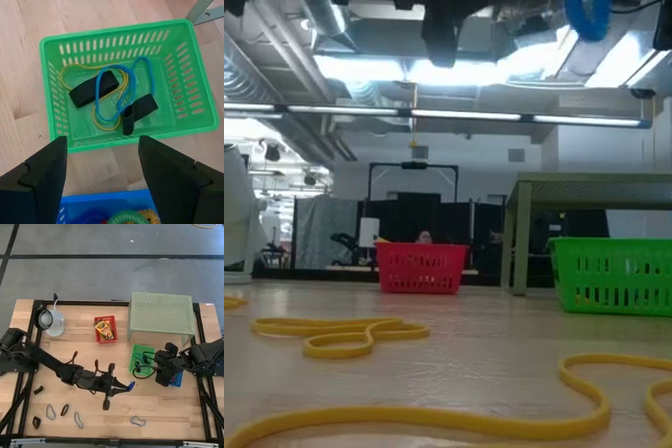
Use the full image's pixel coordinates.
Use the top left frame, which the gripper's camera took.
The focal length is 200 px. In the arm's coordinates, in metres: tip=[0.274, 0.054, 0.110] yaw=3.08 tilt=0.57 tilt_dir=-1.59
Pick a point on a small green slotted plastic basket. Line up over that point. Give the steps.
Small green slotted plastic basket: pixel (192, 81)
Where the gripper would land: (100, 148)
Gap right in the picture ~ 0.094 m
Gap up in the picture ~ 0.068 m
Picture right, in the arm's axes = (cos(yaw), sin(yaw)) = (cos(3.08), sin(3.08)) = (-0.998, 0.062)
Picture up, in the arm's axes = (-sin(yaw), cos(yaw)) = (-0.062, -0.998)
Move = gap right * picture right + gap up * picture up = 0.094 * (-0.998, 0.062) + 0.068 * (-0.062, -0.998) = (-0.098, -0.062) m
New position = tip + move = (0.274, 0.054) + (-0.098, -0.062) = (0.176, -0.008) m
Length of the move = sqrt((-0.098)**2 + (-0.062)**2) = 0.116 m
Lined up already (within 0.02 m)? 0.116 >= 0.02, so no
